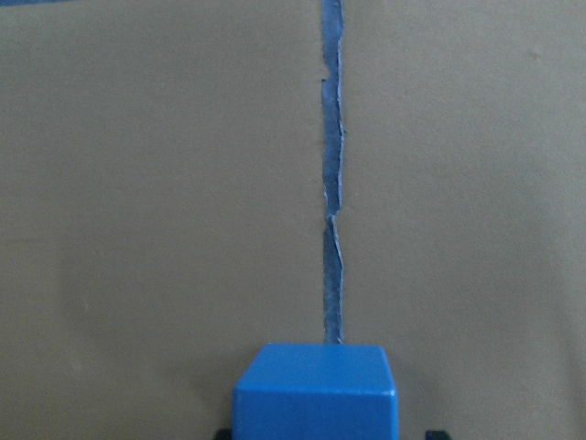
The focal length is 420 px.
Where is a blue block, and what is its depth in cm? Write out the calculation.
Pixel: (302, 391)
Opposite edges: (233, 391), (396, 391)
Size in the image = 396 − 233 = 163 px
Actual size ≈ 4.9 cm
Depth = focal length × actual size / size in the image = 420 × 4.9 / 163 = 12.6 cm
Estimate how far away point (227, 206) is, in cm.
18.1
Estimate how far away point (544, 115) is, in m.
0.167
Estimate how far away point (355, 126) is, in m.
0.176
